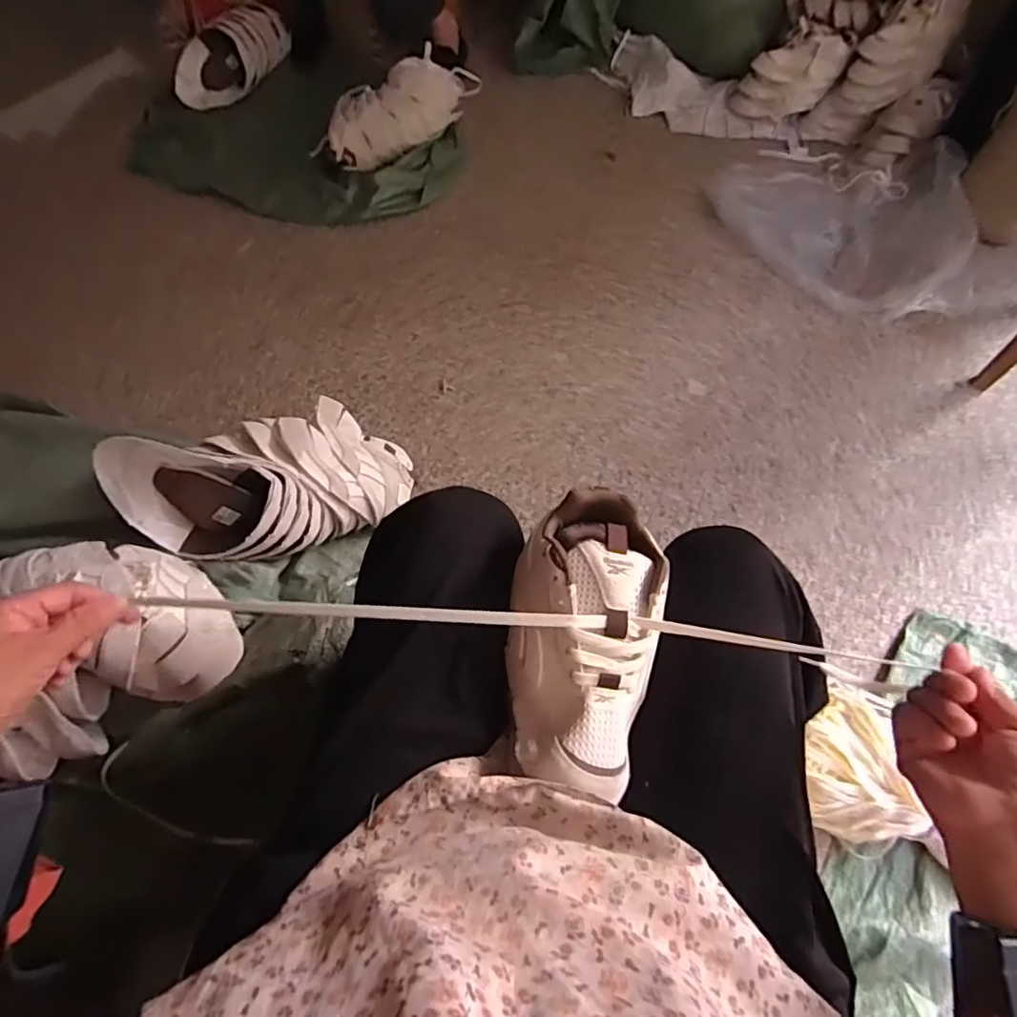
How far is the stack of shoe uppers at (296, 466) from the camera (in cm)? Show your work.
Endpoints: (118, 515), (410, 458)
Actual size ≈ 40.3 cm
Size in the image = √((410 - 118)² + (515 - 458)²) = 298 px
Focal length ≈ 580 px
Depth = focal length × actual size / size in the image = 580 × 40.3 / 298 = 78.4 cm
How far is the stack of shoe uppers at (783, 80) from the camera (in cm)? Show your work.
Endpoints: (828, 31), (752, 118)
Actual size ≈ 27.7 cm
Size in the image = √((828 - 752)² + (118 - 31)²) = 116 px
Depth = focal length × actual size / size in the image = 580 × 27.7 / 116 = 138.5 cm
